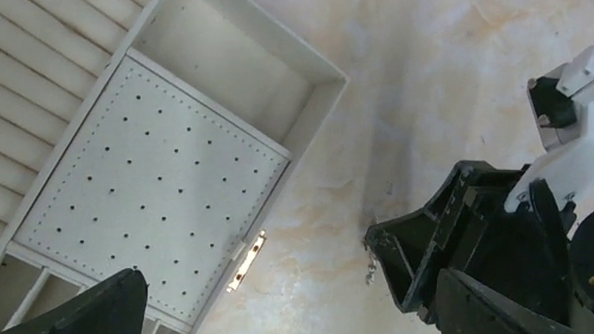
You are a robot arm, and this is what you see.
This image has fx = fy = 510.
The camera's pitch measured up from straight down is 21 degrees.
